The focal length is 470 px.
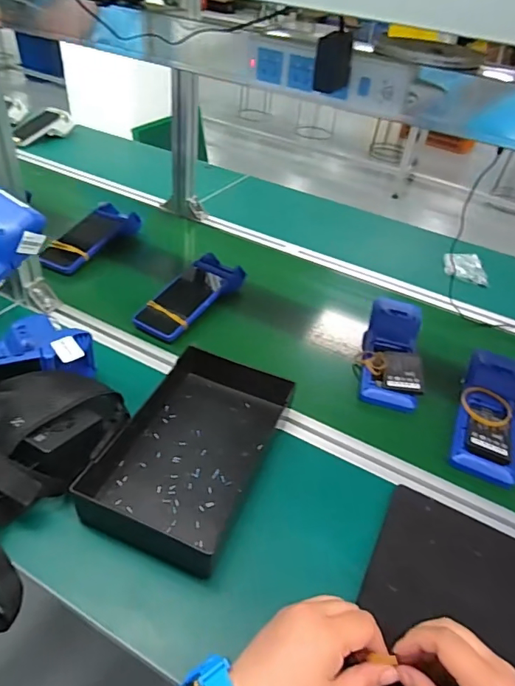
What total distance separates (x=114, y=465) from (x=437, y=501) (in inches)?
14.99

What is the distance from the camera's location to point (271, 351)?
801 millimetres

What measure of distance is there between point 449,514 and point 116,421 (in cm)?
41.3

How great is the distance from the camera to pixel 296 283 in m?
1.103

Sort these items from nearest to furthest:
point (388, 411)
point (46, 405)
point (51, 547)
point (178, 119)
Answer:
point (51, 547) < point (46, 405) < point (388, 411) < point (178, 119)

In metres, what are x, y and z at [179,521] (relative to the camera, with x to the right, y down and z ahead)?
(-0.083, 0.191, 0.506)

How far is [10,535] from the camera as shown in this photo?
1.576 ft

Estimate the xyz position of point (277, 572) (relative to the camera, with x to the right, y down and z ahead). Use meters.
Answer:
(0.020, 0.236, 0.487)

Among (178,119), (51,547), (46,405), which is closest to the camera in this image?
(51,547)

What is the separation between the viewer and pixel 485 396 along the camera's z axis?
695mm

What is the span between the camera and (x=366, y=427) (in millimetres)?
663

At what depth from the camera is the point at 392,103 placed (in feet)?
1.686

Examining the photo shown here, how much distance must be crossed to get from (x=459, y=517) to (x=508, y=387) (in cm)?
24.6

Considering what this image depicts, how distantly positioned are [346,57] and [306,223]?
769 millimetres

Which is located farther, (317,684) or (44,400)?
(44,400)

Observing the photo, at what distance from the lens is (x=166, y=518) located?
506mm

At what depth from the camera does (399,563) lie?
19.34 inches

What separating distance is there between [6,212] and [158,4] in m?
0.554

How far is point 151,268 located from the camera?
1.010 metres

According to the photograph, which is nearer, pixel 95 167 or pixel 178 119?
pixel 178 119

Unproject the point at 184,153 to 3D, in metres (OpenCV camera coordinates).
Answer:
(-0.155, -0.404, 1.007)

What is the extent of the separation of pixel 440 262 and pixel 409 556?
73.3 cm

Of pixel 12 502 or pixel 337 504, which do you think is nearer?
pixel 12 502
